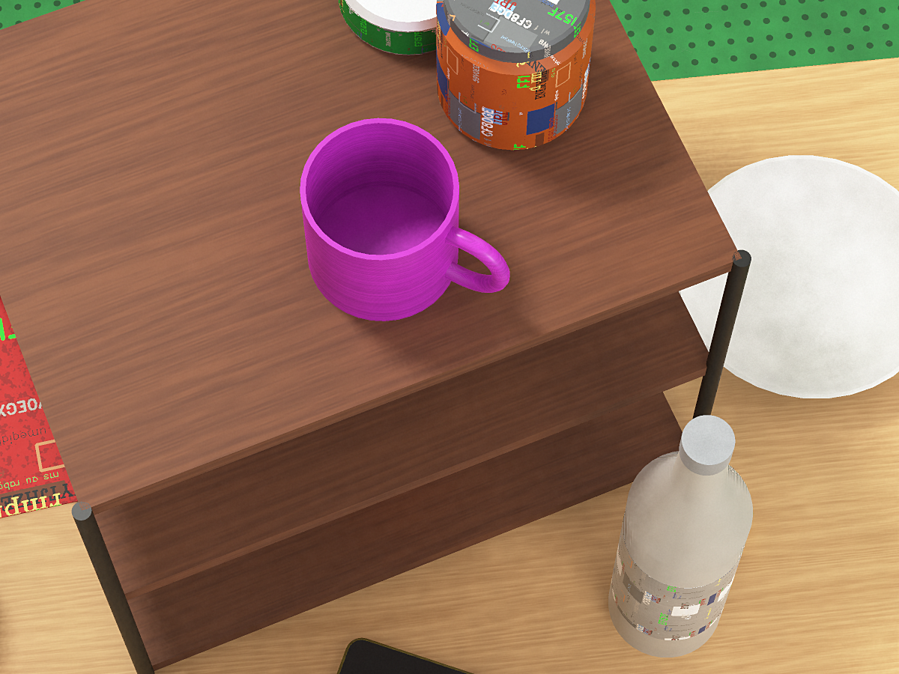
**Question:** Estimate the distance between the camera and the bottle near <680, 543>. No need to be exact. Use a full sentence.
**Answer:** Measured from the camera, the bottle near <680, 543> is 1.5 meters away.

**Question:** Estimate the distance between the camera and the bowl near <808, 277>. No need to be exact. Use a full sentence.
**Answer:** Measured from the camera, the bowl near <808, 277> is 1.8 meters away.

**Question:** Estimate the distance between the camera and the mug near <387, 213>. No need to be exact. Use a full sentence.
**Answer:** Measured from the camera, the mug near <387, 213> is 1.4 meters away.

**Question:** Estimate the distance between the camera and the surface at <581, 433>. No need to be exact. Use a full sentence.
**Answer:** Measured from the camera, the surface at <581, 433> is 1.7 meters away.

**Question:** Estimate the distance between the camera and the surface at <440, 52>. No need to be exact. Use a full sentence.
**Answer:** Measured from the camera, the surface at <440, 52> is 1.4 meters away.

**Question:** Estimate the distance between the camera and the surface at <228, 633>. No need to be exact. Use a full sentence.
**Answer:** Measured from the camera, the surface at <228, 633> is 1.6 meters away.

**Question:** For this photo, is the surface at <296, 378> or the surface at <201, 606> closer to the camera? Use a full sentence.
**Answer:** Looking at the surface at <296, 378> and the surface at <201, 606>, the camera sits closer to the surface at <296, 378>.

**Question:** Order the surface at <748, 199> and the surface at <58, 338> by distance to the camera: which is closest? Use a full sentence.
**Answer:** Of the surface at <58, 338> and the surface at <748, 199>, the one nearer the lens is the surface at <58, 338>.

